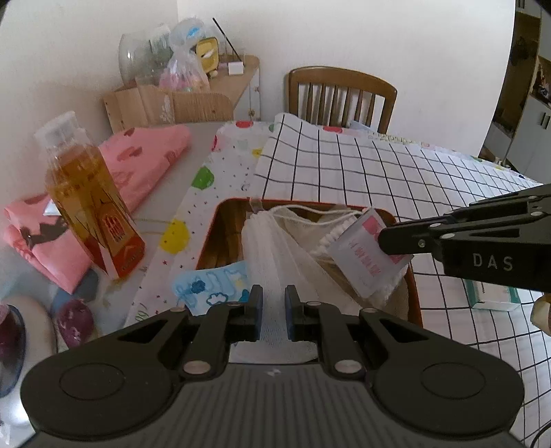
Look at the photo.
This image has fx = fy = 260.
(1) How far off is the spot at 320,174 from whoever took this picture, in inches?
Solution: 15.7 in
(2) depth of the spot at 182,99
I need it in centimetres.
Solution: 51.6 cm
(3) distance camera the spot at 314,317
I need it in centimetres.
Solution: 9.7 cm
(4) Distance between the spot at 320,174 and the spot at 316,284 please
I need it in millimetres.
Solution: 262 mm
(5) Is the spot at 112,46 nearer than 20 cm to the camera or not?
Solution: nope
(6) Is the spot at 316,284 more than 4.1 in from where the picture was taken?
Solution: yep
